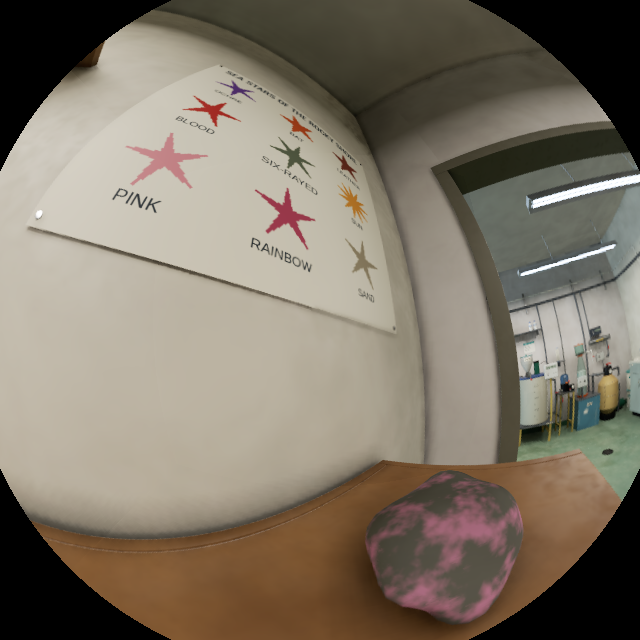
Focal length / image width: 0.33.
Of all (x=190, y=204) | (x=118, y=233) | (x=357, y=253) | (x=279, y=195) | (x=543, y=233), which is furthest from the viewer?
(x=543, y=233)

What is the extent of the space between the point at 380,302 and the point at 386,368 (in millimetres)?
132

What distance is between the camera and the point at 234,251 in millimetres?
202

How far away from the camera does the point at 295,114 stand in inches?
15.16

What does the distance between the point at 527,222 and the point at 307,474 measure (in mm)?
3577

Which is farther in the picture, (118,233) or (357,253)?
(357,253)

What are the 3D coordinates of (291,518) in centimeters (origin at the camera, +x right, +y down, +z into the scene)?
(-2.8, 19.8, 14.5)

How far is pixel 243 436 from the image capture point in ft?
0.551

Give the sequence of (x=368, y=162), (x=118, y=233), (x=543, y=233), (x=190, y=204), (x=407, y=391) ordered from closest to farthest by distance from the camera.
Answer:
1. (x=118, y=233)
2. (x=190, y=204)
3. (x=407, y=391)
4. (x=368, y=162)
5. (x=543, y=233)

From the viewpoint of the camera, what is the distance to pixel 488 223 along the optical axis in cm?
194.4

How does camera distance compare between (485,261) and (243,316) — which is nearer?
(243,316)

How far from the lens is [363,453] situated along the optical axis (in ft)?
0.932

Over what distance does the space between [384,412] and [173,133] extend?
0.549 m

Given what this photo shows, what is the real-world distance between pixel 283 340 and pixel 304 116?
2.128 ft

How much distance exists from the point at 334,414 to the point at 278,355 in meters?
0.114

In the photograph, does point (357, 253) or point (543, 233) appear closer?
point (357, 253)

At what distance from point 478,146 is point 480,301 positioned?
63.6 cm

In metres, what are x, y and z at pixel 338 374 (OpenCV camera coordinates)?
(0.025, 0.074, 0.282)

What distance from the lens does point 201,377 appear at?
0.156m

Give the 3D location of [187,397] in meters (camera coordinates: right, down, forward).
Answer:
(-0.108, 0.063, 0.142)

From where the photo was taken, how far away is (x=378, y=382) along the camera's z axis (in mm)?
353

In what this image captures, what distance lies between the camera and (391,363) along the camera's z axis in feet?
1.326

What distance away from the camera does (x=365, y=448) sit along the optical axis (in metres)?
0.290
